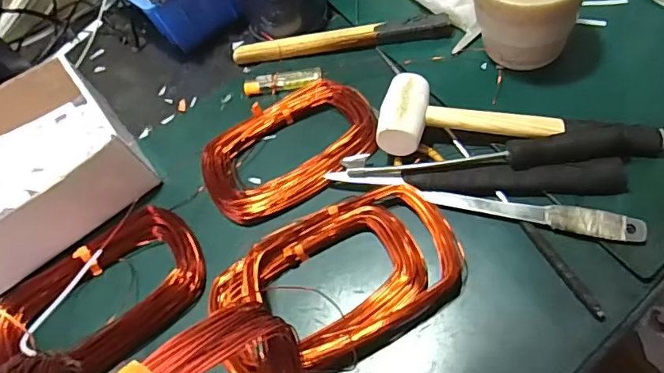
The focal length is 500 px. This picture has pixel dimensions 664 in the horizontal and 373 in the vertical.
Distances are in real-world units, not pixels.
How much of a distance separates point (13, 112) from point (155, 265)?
26.6 centimetres

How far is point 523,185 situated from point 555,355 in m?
0.141

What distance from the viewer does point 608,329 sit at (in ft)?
1.224

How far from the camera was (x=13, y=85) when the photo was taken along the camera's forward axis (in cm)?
58.7

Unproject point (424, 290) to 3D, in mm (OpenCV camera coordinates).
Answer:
(78, 84, 414)

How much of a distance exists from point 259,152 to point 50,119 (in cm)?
25.2

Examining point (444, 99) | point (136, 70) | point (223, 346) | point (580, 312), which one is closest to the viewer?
point (223, 346)

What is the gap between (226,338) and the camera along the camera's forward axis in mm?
244

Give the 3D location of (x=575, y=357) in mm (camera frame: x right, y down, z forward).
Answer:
(185, 129, 369)

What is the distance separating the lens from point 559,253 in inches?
15.91

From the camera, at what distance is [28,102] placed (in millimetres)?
602

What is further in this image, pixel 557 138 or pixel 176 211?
pixel 176 211

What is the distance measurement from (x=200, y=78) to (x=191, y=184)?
0.512 ft

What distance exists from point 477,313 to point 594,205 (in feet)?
0.478

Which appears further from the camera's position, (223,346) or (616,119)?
(616,119)

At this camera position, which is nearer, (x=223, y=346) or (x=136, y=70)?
(x=223, y=346)

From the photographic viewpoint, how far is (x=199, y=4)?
24.11 inches

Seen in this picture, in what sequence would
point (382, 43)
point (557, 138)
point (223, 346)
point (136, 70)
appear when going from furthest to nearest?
point (136, 70), point (382, 43), point (557, 138), point (223, 346)

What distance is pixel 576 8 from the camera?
0.435 m

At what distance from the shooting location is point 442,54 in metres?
0.547

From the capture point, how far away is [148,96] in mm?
630

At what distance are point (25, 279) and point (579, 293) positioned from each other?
1.612ft

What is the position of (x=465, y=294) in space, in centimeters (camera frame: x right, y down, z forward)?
(11.1, 8.8, 40.9)
